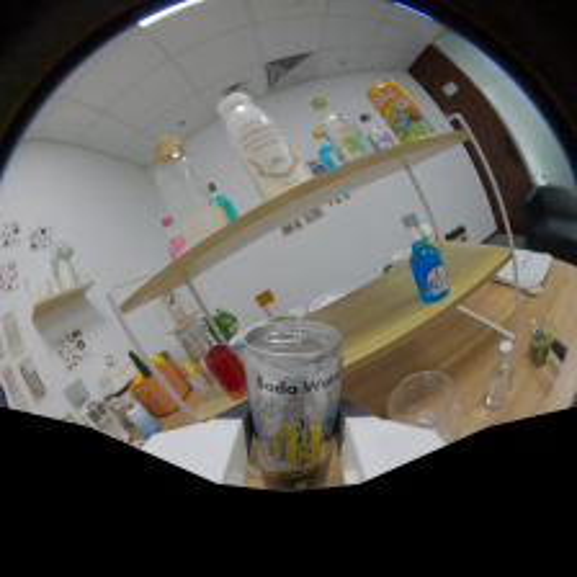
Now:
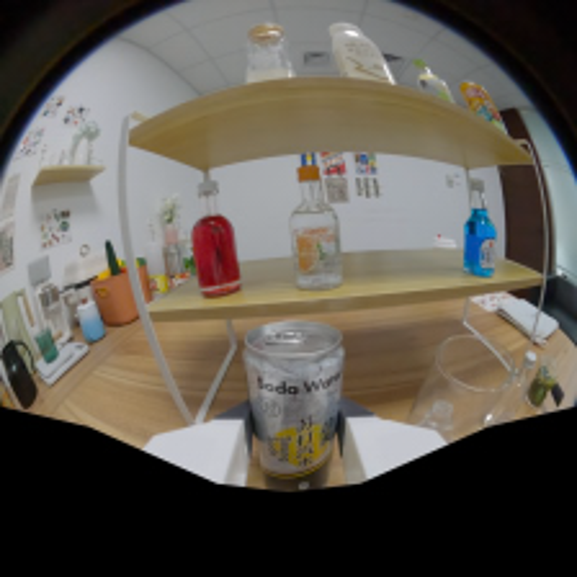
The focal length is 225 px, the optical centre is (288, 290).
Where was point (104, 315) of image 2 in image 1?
[152, 411]
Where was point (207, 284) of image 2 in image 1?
[230, 390]
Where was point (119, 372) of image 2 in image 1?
hidden
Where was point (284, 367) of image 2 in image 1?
moved
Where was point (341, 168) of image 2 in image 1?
hidden
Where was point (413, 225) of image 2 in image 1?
[391, 210]
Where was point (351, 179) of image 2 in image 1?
hidden
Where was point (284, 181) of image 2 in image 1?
hidden
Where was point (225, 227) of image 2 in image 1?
[226, 352]
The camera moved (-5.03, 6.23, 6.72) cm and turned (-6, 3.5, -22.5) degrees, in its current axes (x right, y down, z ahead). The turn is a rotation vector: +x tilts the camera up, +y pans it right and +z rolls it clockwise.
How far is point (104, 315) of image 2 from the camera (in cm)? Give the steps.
Same point in image 1: (152, 411)
Lens distortion: too large to triangulate
Estimated depth ≈ 52.7 cm
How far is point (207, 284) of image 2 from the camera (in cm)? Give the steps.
Same point in image 1: (230, 390)
Lens distortion: too large to triangulate
Estimated depth ≈ 18.2 cm
